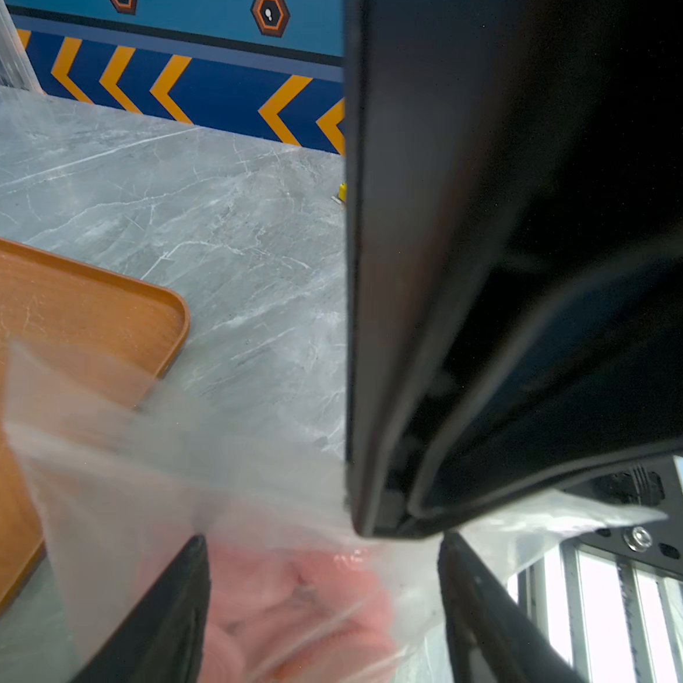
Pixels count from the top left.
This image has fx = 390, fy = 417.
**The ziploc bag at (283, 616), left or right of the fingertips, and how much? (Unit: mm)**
left 21

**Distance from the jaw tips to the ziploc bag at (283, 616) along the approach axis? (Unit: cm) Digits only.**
4.5

